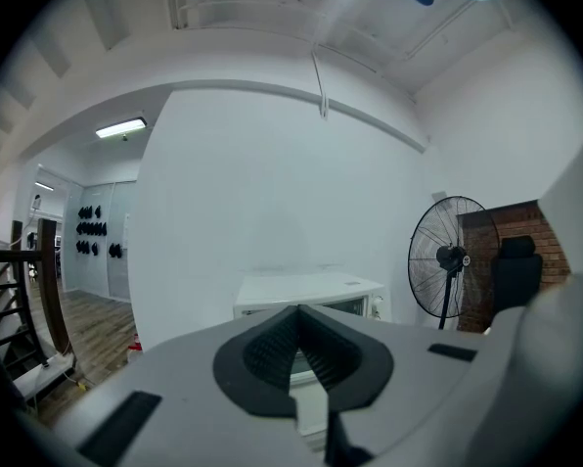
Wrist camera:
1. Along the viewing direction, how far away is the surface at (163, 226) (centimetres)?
Roughly 54.6 cm from the viewpoint.
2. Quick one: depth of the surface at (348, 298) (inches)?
Its depth is about 14.1 in.
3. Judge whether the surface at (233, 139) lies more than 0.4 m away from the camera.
Yes
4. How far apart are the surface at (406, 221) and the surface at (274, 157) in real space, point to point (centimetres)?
Estimated: 102.7 cm.
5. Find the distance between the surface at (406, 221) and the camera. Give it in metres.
Its depth is about 0.939 m.
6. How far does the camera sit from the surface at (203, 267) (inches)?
Looks like 23.2 in.
